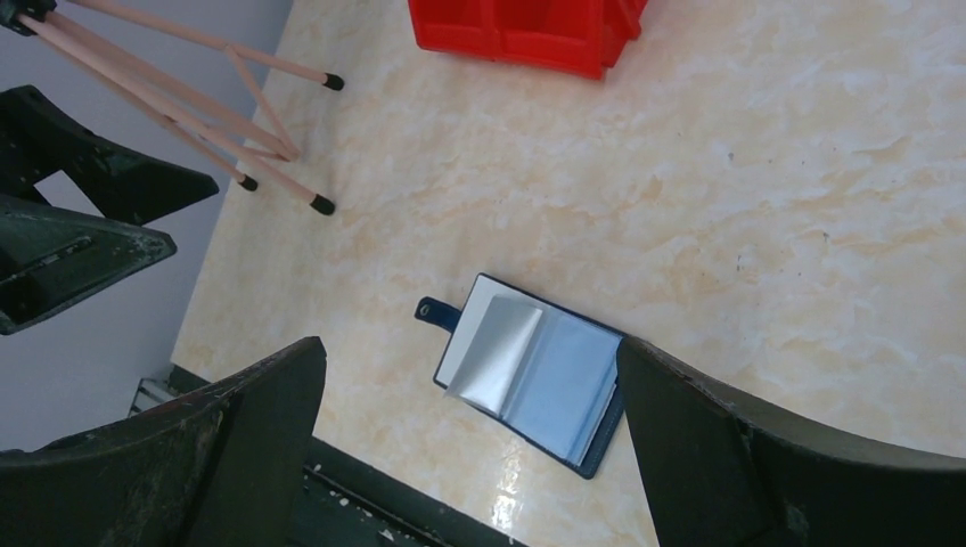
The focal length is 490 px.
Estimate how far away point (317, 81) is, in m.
0.649
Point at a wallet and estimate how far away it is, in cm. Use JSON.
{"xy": [527, 364], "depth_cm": 38.2}
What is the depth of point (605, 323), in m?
0.367
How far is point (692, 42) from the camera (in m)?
0.389
